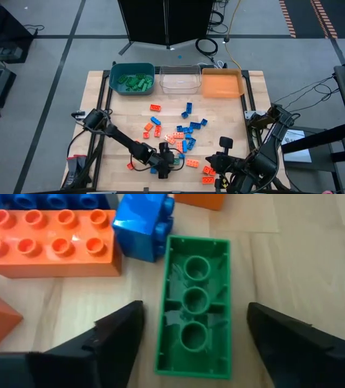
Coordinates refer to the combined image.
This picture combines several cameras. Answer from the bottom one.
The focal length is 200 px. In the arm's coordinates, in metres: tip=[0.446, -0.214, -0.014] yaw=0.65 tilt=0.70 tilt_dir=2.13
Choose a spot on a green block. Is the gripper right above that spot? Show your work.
Green block: pixel (194, 304)
Going straight down, the gripper lands at: (197, 313)
Error right in the picture ≈ -0.004 m
Error up in the picture ≈ 0.000 m
Picture right, in the arm's axes = (cos(yaw), sin(yaw)) = (cos(0.65), sin(0.65)) = (0.796, 0.605)
Picture up, in the arm's axes = (-sin(yaw), cos(yaw)) = (-0.605, 0.796)
Move = error right × picture right + error up × picture up = -0.004 × (0.796, 0.605) + 0.000 × (-0.605, 0.796) = (-0.003, -0.002) m
Target = tip + move = (0.446, -0.214) + (-0.003, -0.002) = (0.443, -0.216) m
Distance to move = √((-0.003)² + (-0.002)²) = 0.004 m
Lined up (within 0.02 m)? 0.004 < 0.02, so yes
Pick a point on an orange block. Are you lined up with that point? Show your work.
Orange block: pixel (47, 243)
Going straight down, the gripper lands at: (197, 313)
Error right in the picture ≈ -0.073 m
Error up in the picture ≈ 0.028 m
Picture right, in the arm's axes = (cos(yaw), sin(yaw)) = (cos(0.65), sin(0.65)) = (0.796, 0.605)
Picture up, in the arm's axes = (-sin(yaw), cos(yaw)) = (-0.605, 0.796)
Move = error right × picture right + error up × picture up = -0.073 × (0.796, 0.605) + 0.028 × (-0.605, 0.796) = (-0.075, -0.022) m
Target = tip + move = (0.446, -0.214) + (-0.075, -0.022) = (0.371, -0.236) m
Distance to move = √((-0.075)² + (-0.022)²) = 0.078 m
Lined up (within 0.02 m)? 0.078 ≥ 0.02, so no
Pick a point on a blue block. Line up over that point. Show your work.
Blue block: pixel (141, 218)
Going straight down, the gripper lands at: (197, 313)
Error right in the picture ≈ -0.028 m
Error up in the picture ≈ 0.036 m
Picture right, in the arm's axes = (cos(yaw), sin(yaw)) = (cos(0.65), sin(0.65)) = (0.796, 0.605)
Picture up, in the arm's axes = (-sin(yaw), cos(yaw)) = (-0.605, 0.796)
Move = error right × picture right + error up × picture up = -0.028 × (0.796, 0.605) + 0.036 × (-0.605, 0.796) = (-0.044, 0.012) m
Target = tip + move = (0.446, -0.214) + (-0.044, 0.012) = (0.402, -0.202) m
Distance to move = √((-0.044)² + 0.012²) = 0.046 m
Lined up to begin with (within 0.02 m)? 0.046 ≥ 0.02, so no
